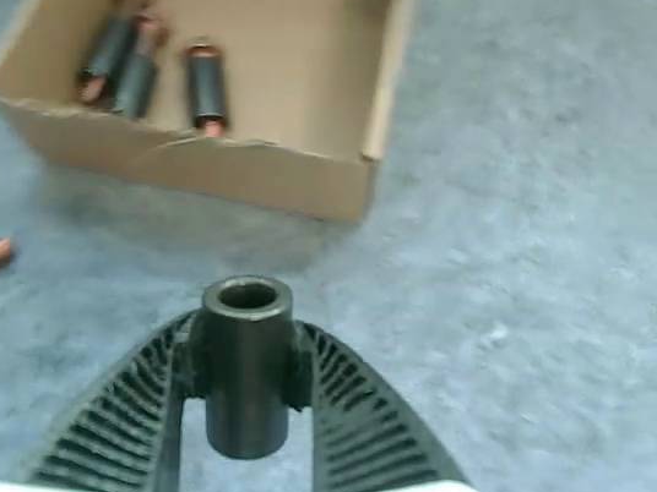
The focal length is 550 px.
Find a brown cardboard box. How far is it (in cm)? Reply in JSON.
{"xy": [304, 10], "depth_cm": 29.5}
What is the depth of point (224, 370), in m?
0.112
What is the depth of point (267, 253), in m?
0.234
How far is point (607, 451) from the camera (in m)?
0.196
